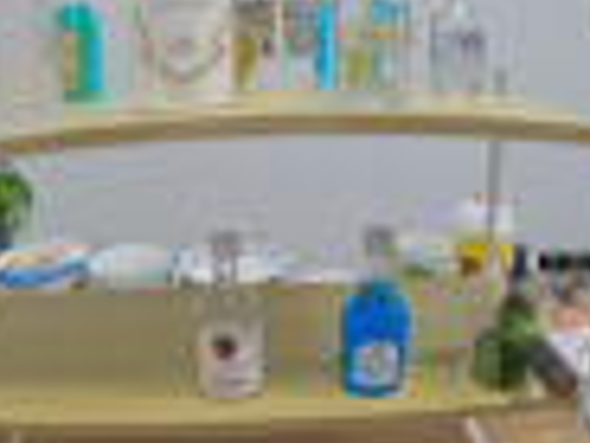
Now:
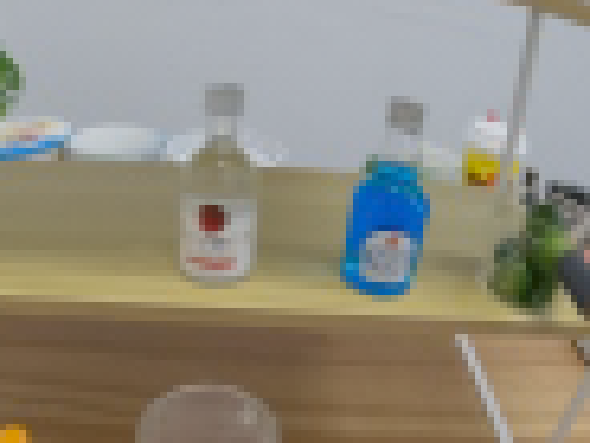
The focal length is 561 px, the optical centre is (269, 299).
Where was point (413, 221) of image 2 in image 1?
[395, 329]
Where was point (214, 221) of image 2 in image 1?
[226, 349]
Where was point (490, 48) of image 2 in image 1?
hidden
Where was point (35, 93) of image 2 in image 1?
[45, 209]
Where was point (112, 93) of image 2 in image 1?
[120, 201]
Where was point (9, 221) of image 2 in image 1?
[46, 352]
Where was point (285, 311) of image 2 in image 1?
[292, 418]
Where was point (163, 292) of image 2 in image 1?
[188, 409]
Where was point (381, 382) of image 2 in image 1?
out of view
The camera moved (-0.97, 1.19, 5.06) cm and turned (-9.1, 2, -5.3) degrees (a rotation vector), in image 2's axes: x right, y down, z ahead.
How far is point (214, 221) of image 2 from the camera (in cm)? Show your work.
Same point in image 1: (226, 349)
Lens distortion: small
Without the rotation = (226, 349) rotated by (9.1, -2, 5.3) degrees = (206, 255)
Disparity in y = 255 − 221 = 34 px
Pixels from centre = 255 − 299 = -44 px
Depth = (focal length × move down − pixels from centre × move ahead) / disparity = (561 × 1.19 − (-44) × 5.06) / 34 = (667.59 − (-222.64)) / 34 = 890.23 / 34 = 26.2 cm
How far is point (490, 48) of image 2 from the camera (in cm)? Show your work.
Same point in image 1: hidden, so can't triangulate
Estimated depth ≈ 187.0 cm
